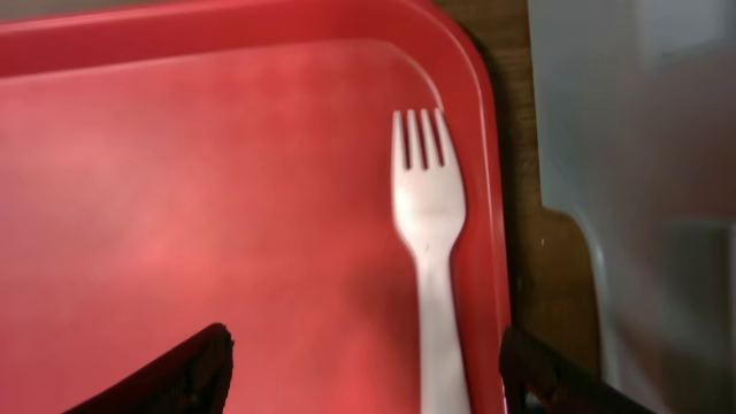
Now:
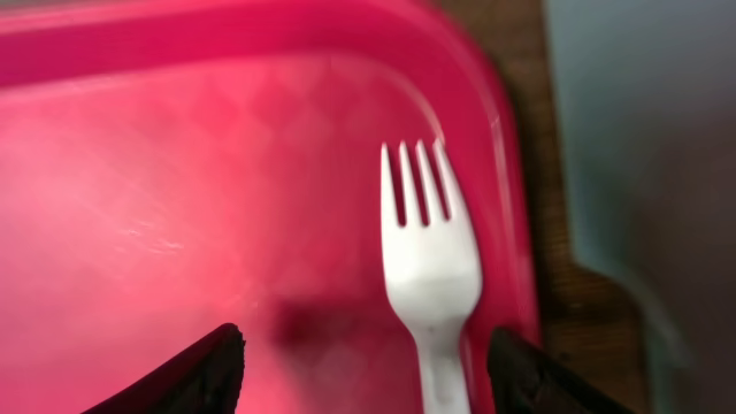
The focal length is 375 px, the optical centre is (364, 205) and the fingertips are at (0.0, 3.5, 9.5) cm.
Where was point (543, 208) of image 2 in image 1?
[518, 165]
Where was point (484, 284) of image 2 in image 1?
[468, 213]
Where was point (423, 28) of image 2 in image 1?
[428, 21]
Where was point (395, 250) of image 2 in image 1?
[402, 186]
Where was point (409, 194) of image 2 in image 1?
[415, 148]
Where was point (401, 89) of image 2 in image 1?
[412, 67]
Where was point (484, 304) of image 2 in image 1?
[468, 232]
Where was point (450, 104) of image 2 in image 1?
[448, 80]
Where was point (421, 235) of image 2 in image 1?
[422, 175]
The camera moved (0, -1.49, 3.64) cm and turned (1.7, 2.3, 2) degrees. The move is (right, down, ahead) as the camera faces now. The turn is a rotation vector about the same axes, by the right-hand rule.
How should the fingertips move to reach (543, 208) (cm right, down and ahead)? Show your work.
Match in image 1: (518, 165)
Lens distortion: small
Corrected for the turn = (518, 165) rotated by (-1.7, -2.3, -2) degrees = (499, 172)
Parallax in x = 499 − 543 = -44 px
Pixels from centre = 499 − 364 = 135 px
Depth = (focal length × move right − pixels from centre × move ahead) ÷ parallax = (375 × 0 − 135 × 3.64) ÷ (-44) = (0 − 491.4) ÷ (-44) = -491.4 ÷ (-44) = 11.2 cm
Right of the camera = (x − centre x) × depth ÷ focal length = (543 − 364) × 11.2 ÷ 375 = 5.3 cm
Down from the camera = (y − centre y) × depth ÷ focal length = (208 − 205) × 11.2 ÷ 375 = 0.1 cm
From the fingertips = (right, down, depth) − fingertips = (5.3, 0.1, 11.2) − (0.0, 3.5, 9.5) = (5.3, -3.4, 1.7) cm
Between the fingers? no
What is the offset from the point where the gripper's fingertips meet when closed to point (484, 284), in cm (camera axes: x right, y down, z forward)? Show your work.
Match in image 1: (468, 213)
Lens distortion: small
Corrected for the turn = (468, 213) rotated by (-1.7, -2.3, -2) degrees = (452, 221)
Parallax in y = 221 − 284 = -63 px
Pixels from centre = 221 − 205 = 16 px
Depth = (focal length × move down − pixels from centre × move ahead) ÷ parallax = (375 × (-1.49) − 16 × 3.64) ÷ (-63) = (-558.75 − 58.24) ÷ (-63) = -616.99 ÷ (-63) = 9.8 cm
Right of the camera = (x − centre x) × depth ÷ focal length = (484 − 364) × 9.8 ÷ 375 = 3.1 cm
Down from the camera = (y − centre y) × depth ÷ focal length = (284 − 205) × 9.8 ÷ 375 = 2.1 cm
From the fingertips = (right, down, depth) − fingertips = (3.1, 2.1, 9.8) − (0.0, 3.5, 9.5) = (3.1, -1.4, 0.3) cm
Between the fingers? maybe
